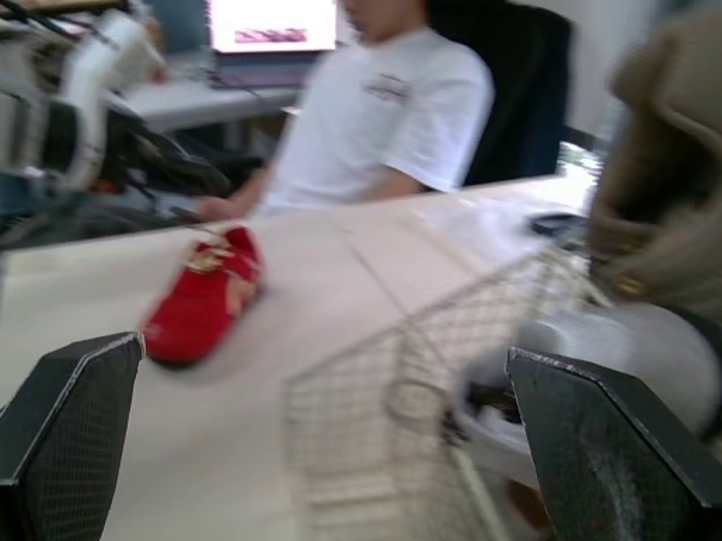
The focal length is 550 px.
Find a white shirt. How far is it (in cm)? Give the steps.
Location: (404, 104)
Opposite edges: (360, 46), (378, 185)
Apparent span = sqrt((378 - 360)^2 + (185 - 46)^2) = 140 px
Real span ≈ 25.7 cm
Distance = focal length * real span / apparent span = 550 * 25.7 / 140 = 101.0 cm
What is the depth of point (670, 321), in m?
0.21
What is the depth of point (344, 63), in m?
1.03
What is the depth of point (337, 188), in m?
1.04
